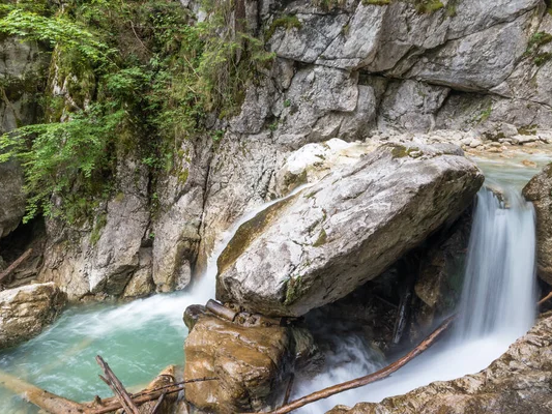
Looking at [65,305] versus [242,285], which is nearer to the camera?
[242,285]

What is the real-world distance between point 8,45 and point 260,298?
905 cm

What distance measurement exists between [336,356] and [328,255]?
219 cm

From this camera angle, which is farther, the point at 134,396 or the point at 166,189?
the point at 166,189

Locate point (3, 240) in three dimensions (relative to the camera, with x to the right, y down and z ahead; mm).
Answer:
(-7595, 937, 8423)

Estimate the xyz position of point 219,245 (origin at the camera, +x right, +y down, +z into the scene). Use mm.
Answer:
(-1327, 899, 7120)

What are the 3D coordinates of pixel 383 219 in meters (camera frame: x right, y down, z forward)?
(1.39, 0.17, 4.01)

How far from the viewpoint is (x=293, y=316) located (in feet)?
15.1

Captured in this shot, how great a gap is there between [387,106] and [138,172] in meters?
7.10

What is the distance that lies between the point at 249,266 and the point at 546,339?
3361 millimetres

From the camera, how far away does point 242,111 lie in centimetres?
785

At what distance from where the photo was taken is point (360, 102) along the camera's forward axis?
26.7ft

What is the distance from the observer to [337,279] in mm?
4439

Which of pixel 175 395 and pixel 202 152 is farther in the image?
pixel 202 152

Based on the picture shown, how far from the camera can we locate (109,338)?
250 inches

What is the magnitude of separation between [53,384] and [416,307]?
6.48 metres

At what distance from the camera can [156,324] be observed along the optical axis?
262 inches

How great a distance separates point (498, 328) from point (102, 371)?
21.9ft

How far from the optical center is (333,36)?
7479 mm

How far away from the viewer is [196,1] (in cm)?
850

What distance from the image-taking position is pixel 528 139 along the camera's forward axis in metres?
7.67

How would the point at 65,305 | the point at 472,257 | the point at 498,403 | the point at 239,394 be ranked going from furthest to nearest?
the point at 65,305 → the point at 472,257 → the point at 239,394 → the point at 498,403

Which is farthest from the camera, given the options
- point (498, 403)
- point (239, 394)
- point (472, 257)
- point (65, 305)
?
point (65, 305)
